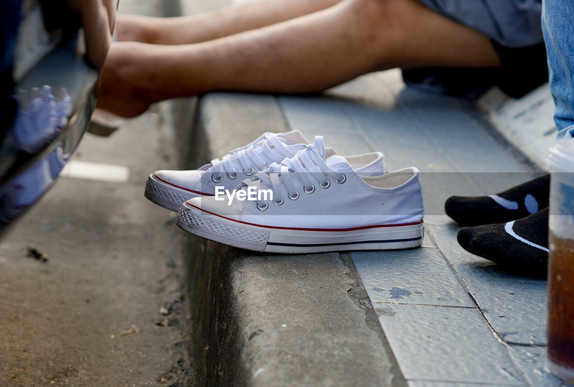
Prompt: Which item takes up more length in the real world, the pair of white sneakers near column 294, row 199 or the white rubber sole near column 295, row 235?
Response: the pair of white sneakers

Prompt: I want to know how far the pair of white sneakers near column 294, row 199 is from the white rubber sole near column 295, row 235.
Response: ~0.039m

